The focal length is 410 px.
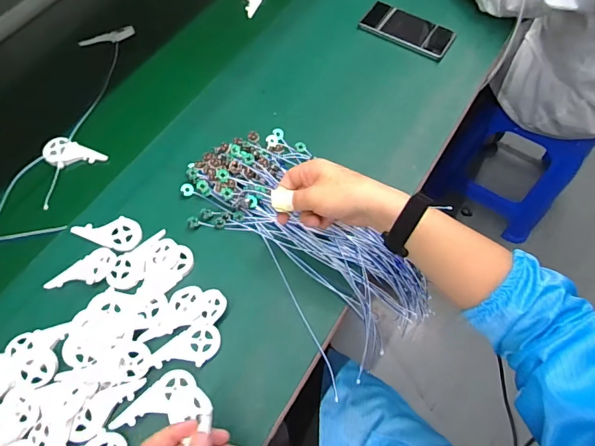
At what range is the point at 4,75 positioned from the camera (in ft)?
4.91

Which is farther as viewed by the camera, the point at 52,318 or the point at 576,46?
the point at 576,46

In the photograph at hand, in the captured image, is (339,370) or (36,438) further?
(339,370)

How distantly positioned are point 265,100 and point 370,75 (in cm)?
19.8

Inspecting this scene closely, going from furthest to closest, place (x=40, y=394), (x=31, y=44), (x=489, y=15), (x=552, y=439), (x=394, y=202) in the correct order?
(x=31, y=44)
(x=489, y=15)
(x=40, y=394)
(x=394, y=202)
(x=552, y=439)

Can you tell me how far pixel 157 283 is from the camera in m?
0.53

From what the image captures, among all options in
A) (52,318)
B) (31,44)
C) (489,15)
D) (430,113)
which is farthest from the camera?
(31,44)

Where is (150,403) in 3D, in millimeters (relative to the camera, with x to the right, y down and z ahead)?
(-166, 205, 466)

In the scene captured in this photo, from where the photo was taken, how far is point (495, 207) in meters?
1.38

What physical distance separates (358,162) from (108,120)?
414mm

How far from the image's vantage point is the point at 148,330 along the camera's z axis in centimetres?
49.8

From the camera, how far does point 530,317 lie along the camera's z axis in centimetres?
37.8

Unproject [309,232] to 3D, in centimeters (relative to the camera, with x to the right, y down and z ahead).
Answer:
(1.7, 1.3, 56.5)

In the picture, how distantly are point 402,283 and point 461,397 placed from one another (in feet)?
2.36

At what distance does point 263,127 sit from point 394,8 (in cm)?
36.1

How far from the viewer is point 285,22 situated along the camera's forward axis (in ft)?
2.59

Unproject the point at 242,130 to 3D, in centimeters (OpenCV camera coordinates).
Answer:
(-8.7, -14.6, 64.9)

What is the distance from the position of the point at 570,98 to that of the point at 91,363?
3.358 feet

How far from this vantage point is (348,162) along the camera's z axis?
65.1cm

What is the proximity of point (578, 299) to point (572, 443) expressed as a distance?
13.6 centimetres

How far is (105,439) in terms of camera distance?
0.44 meters

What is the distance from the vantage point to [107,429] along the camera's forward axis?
451 millimetres

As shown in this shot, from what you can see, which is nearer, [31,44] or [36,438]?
[36,438]
